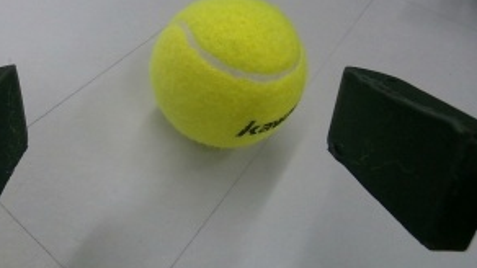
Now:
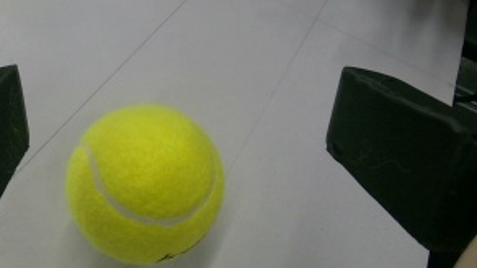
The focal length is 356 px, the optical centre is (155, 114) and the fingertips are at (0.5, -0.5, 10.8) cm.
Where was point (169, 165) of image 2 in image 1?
[261, 25]
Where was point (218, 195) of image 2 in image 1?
[302, 73]
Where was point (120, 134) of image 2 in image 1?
[214, 3]
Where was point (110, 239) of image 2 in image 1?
[200, 93]
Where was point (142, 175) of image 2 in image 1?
[236, 30]
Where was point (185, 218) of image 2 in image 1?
[274, 78]
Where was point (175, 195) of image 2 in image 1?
[268, 51]
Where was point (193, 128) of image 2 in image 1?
[280, 11]
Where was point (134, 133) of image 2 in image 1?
[227, 1]
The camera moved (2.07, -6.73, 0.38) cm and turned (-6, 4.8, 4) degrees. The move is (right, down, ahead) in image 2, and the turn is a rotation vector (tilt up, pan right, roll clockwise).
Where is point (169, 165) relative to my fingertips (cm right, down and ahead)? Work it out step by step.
Match in image 1: (261, 25)
Lens distortion: small
With the camera's turn undone = (261, 25) rotated by (6, -4.8, -4) degrees = (224, -20)
Shift in y = -20 - 165 = -185 px
Pixels from centre = -20 - 114 = -134 px
Depth = (focal length × move down - pixels from centre × move ahead) / shift = (356 × (-6.73) - (-134) × 0.38) / (-185) = (-2395.88 - (-50.92)) / (-185) = -2344.96 / (-185) = 12.7 cm
Right of the camera = (x - centre x) × depth / focal length = (169 - 155) × 12.7 / 356 = 0.5 cm
Down from the camera = (y - centre y) × depth / focal length = (165 - 114) × 12.7 / 356 = 1.8 cm
Offset = (right, down, depth) - fingertips = (0.5, 1.8, 12.7) - (0.5, -0.5, 10.8) = (0.0, 2.3, 1.9) cm
Between the fingers? no
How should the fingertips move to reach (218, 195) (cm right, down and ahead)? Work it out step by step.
Match in image 1: (302, 73)
Lens distortion: small
With the camera's turn undone = (302, 73) rotated by (6, -4.8, -4) degrees = (266, 27)
Shift in y = 27 - 195 = -168 px
Pixels from centre = 27 - 114 = -87 px
Depth = (focal length × move down - pixels from centre × move ahead) / shift = (356 × (-6.73) - (-87) × 0.38) / (-168) = (-2395.88 - (-33.06)) / (-168) = -2362.82 / (-168) = 14.1 cm
Right of the camera = (x - centre x) × depth / focal length = (218 - 155) × 14.1 / 356 = 2.5 cm
Down from the camera = (y - centre y) × depth / focal length = (195 - 114) × 14.1 / 356 = 3.2 cm
Offset = (right, down, depth) - fingertips = (2.5, 3.2, 14.1) - (0.5, -0.5, 10.8) = (2.0, 3.7, 3.3) cm
Between the fingers? no
